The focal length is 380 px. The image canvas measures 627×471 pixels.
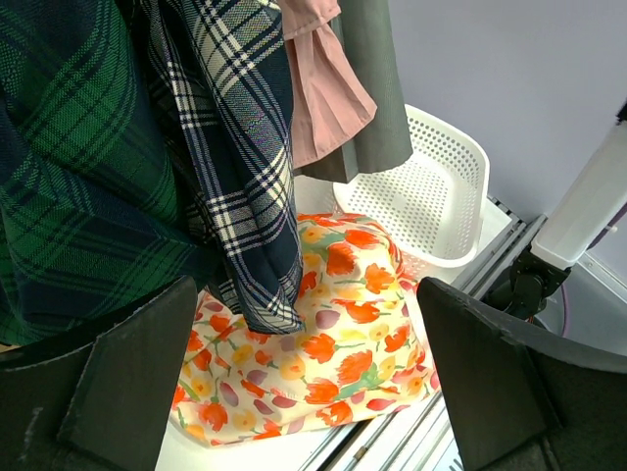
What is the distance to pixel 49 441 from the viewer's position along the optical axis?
6.7cm

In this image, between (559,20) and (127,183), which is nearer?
(127,183)

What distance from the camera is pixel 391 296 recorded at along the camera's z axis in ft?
1.255

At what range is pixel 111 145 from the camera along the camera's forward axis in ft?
0.626

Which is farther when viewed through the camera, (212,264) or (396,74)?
(396,74)

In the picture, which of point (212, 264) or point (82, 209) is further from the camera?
point (212, 264)

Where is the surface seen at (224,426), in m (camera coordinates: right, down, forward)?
(-0.093, 0.193, 0.391)

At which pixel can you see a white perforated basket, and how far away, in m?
[430,186], 0.750 m

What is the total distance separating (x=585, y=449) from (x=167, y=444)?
0.425 meters

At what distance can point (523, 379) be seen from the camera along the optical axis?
0.080m

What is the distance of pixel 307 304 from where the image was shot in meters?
0.393

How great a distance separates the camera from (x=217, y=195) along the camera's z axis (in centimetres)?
23.3

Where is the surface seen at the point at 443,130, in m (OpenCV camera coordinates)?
(0.252, -0.214, 0.749)

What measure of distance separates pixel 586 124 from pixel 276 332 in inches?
27.93

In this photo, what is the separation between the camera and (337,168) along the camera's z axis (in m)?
0.411

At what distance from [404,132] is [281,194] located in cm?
23.3

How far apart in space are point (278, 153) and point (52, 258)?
0.417 feet

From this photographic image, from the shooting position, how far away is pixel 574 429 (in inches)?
2.56
